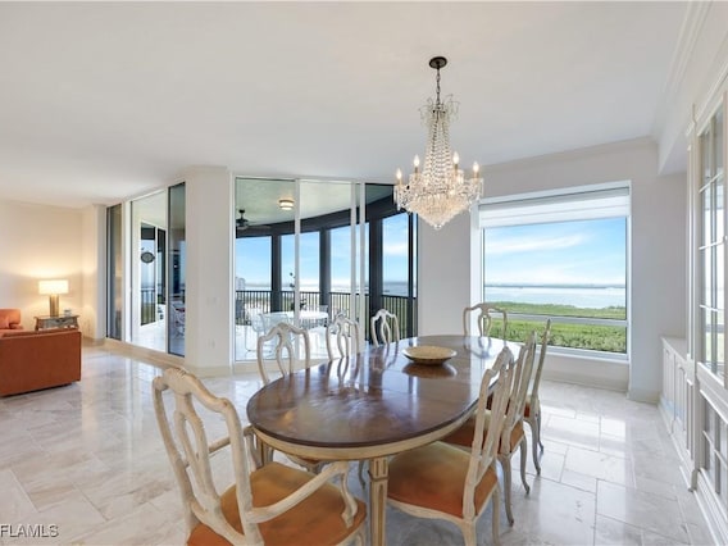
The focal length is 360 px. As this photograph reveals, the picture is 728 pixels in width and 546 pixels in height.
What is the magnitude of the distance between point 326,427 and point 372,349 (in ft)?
5.00

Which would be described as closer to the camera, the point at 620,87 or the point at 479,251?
the point at 620,87

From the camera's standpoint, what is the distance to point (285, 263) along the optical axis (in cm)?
536

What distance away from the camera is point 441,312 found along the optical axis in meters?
5.04

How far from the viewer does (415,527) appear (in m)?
1.90

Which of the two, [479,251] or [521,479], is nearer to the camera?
[521,479]

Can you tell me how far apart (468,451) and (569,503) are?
0.81 metres

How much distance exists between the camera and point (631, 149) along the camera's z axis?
374 cm

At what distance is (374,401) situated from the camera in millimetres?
1733

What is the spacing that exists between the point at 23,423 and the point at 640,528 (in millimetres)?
4893

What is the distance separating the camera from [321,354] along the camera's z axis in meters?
5.60

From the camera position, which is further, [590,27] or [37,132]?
[37,132]

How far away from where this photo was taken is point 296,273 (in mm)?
5304

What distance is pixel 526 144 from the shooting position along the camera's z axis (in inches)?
151

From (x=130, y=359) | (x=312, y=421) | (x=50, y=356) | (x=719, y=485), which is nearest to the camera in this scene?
(x=312, y=421)

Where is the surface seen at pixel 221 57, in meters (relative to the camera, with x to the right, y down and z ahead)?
(-0.93, -1.41, 2.36)

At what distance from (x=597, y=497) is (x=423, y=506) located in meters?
1.38

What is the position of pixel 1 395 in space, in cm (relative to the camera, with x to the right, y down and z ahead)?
(-403, 137, 415)

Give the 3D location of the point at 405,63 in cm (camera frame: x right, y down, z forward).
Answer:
(28, -140, 236)

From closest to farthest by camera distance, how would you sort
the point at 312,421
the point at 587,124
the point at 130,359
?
the point at 312,421 → the point at 587,124 → the point at 130,359

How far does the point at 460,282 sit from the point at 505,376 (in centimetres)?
349

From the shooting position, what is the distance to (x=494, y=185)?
15.4 feet

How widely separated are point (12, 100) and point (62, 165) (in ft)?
6.74
